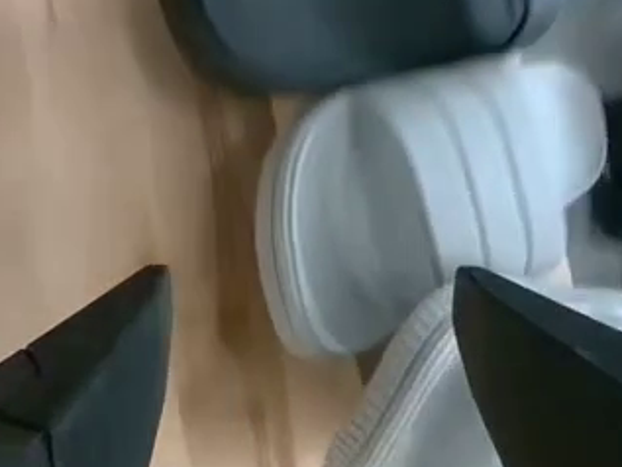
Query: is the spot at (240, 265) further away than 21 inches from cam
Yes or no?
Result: no
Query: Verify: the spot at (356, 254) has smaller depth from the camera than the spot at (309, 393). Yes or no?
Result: yes
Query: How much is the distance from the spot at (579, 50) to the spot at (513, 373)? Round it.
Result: 106 inches
